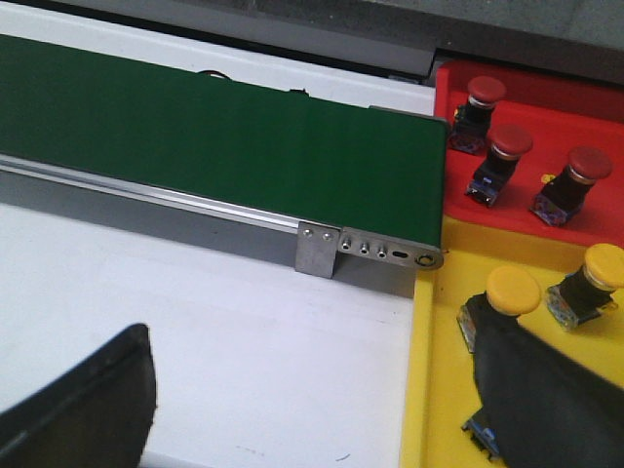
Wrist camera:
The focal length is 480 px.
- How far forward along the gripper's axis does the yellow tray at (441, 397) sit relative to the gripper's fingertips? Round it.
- Around 19 cm to go.
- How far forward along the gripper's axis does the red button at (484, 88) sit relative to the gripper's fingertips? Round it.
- Around 40 cm to go.
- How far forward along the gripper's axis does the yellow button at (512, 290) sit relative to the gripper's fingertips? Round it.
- Around 20 cm to go.
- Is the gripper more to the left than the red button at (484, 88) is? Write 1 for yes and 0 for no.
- 1
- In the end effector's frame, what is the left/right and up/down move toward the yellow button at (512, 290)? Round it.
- It's 14 cm to the right and 9 cm down.
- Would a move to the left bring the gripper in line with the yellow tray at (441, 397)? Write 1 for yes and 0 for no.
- 0
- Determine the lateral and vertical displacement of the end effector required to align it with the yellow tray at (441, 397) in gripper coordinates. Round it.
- The alignment correction needed for the yellow tray at (441, 397) in the end effector's frame is 9 cm to the right and 18 cm down.
